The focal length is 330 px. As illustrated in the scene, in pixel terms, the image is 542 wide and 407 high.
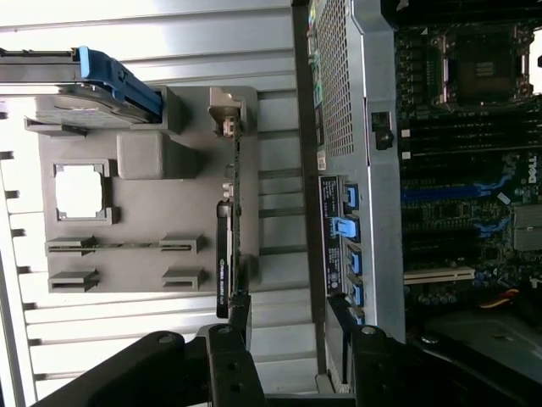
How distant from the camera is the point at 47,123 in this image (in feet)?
0.959

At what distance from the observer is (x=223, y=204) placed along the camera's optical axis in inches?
10.31

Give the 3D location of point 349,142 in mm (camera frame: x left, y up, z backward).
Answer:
(-50, 41, -211)

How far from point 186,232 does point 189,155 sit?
84 millimetres

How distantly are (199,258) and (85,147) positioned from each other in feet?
0.524

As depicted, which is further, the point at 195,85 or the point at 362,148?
the point at 195,85

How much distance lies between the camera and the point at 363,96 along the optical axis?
0.174 meters

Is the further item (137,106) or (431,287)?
(431,287)

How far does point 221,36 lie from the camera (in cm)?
32.9

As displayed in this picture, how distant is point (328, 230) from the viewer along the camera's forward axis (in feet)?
1.091

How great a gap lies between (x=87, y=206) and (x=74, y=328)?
0.141 m

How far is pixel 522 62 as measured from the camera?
0.314 metres

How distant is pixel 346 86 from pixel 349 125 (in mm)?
23

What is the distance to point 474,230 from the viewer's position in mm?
333

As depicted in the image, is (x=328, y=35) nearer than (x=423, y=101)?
Yes

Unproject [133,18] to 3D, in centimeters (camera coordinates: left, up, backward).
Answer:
(13.5, 18.7, -32.7)

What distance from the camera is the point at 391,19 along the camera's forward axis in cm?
31.0

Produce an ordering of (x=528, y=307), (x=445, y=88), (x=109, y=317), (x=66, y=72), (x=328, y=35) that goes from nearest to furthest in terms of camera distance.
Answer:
(x=66, y=72)
(x=328, y=35)
(x=528, y=307)
(x=445, y=88)
(x=109, y=317)

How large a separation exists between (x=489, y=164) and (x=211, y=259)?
0.970ft

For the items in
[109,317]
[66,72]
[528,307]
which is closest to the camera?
[66,72]

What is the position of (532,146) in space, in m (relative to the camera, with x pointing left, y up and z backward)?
(-0.258, 0.060, -0.324)

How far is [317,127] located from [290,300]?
7.15 inches

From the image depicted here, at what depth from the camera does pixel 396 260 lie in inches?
7.15
